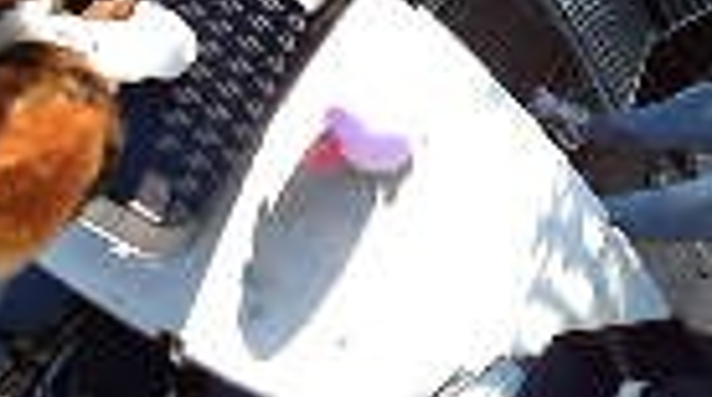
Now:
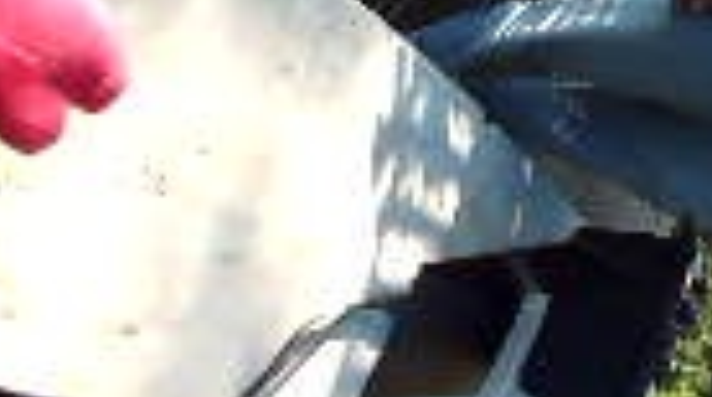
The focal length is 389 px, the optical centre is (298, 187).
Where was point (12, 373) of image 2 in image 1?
[236, 361]
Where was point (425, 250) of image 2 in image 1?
[557, 322]
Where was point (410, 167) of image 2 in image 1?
[554, 254]
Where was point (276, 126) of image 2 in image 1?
[474, 206]
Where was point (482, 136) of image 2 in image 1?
[607, 237]
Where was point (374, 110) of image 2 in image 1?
[537, 205]
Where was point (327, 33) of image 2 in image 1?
[513, 143]
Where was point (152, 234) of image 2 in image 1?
[381, 270]
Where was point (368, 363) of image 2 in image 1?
out of view
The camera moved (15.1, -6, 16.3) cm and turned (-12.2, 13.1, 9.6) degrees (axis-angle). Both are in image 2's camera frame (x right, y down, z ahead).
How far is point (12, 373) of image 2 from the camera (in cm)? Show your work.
In image 1: (236, 361)
Lens distortion: too large to triangulate
Depth: about 34.2 cm
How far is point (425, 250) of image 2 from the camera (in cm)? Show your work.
In image 1: (557, 322)
Lens distortion: too large to triangulate
Depth: about 58.1 cm
